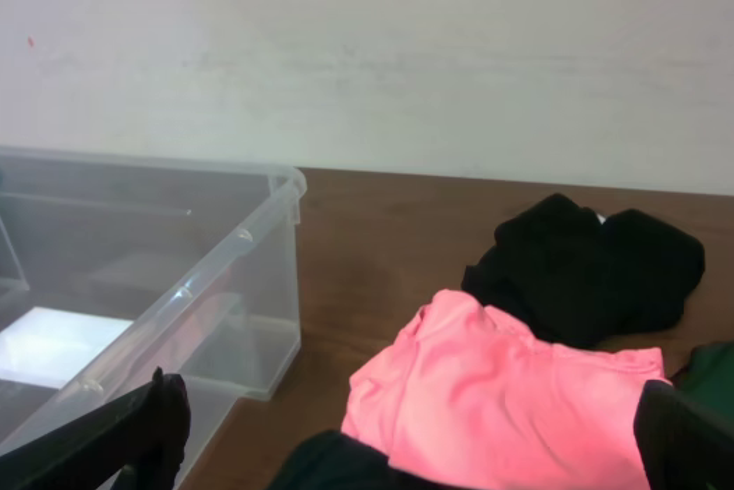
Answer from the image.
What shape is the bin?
It is a rectangular, open-topped box with a rounded rim.

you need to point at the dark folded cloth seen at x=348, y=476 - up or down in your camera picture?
down

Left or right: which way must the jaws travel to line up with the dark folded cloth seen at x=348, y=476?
left

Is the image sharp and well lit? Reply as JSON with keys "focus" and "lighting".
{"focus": "slightly soft", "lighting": "bright enough to see the scene clearly"}

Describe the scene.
A clear plastic bin sits on a brown surface at the left, in front of a whitish wall. To the right are several crumpled pieces of fabric, including a bright pink one, a black one and a dark green one. Dark gripper fingers reach in from the lower left and right edges.

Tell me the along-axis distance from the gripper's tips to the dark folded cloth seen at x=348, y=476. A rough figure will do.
about 9 centimetres

